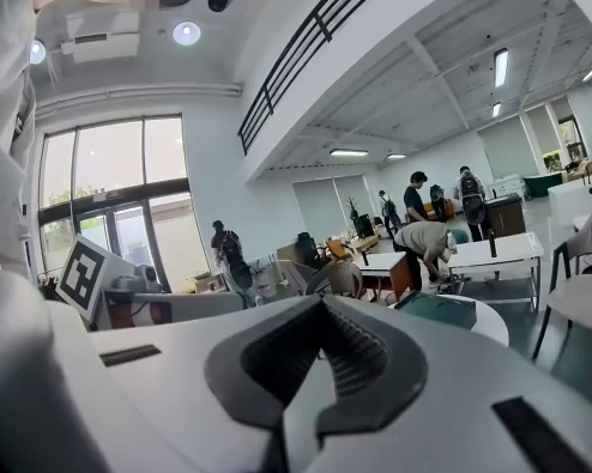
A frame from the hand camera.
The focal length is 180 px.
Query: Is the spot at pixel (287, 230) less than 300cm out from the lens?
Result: no
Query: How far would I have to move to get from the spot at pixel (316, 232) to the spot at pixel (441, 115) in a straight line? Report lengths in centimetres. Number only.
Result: 446.1
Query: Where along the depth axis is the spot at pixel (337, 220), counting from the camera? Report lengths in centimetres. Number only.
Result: 545.3
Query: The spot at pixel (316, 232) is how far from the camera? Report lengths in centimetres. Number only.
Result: 504.5
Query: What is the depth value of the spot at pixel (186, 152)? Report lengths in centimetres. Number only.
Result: 348.0
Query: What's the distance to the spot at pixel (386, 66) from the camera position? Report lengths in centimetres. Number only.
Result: 140.2
